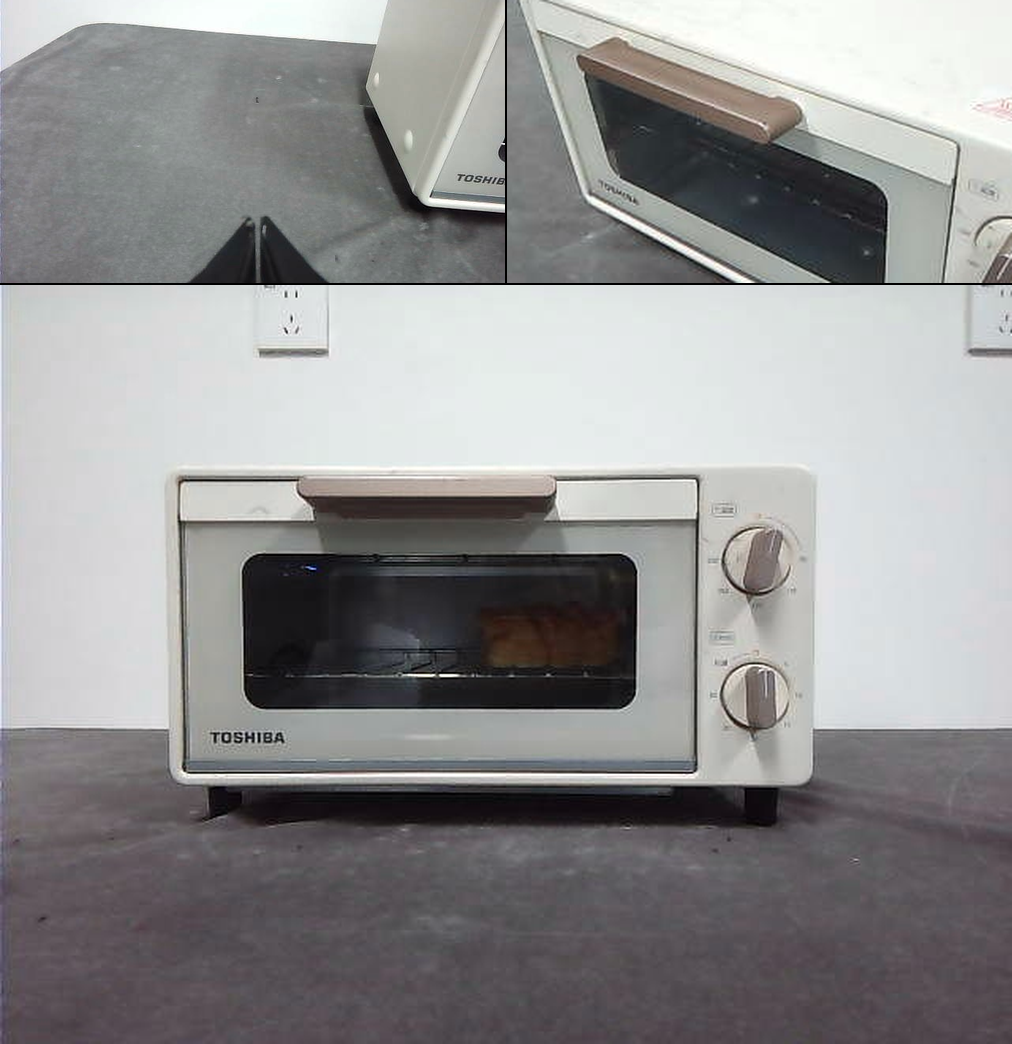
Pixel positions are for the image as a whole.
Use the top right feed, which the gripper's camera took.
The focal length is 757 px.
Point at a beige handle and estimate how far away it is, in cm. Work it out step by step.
Pixel: (689, 90)
Opposite edges: (680, 112), (695, 70)
Apparent size = √((695 − 680)² + (112 − 70)²) = 45 px
Real size ≈ 2.4 cm
Distance from the camera = focal length × real size ÷ apparent size = 757 × 2.4 ÷ 45 = 40.4 cm
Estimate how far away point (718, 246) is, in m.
0.510
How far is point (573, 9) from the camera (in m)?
0.440
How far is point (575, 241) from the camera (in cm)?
59.0
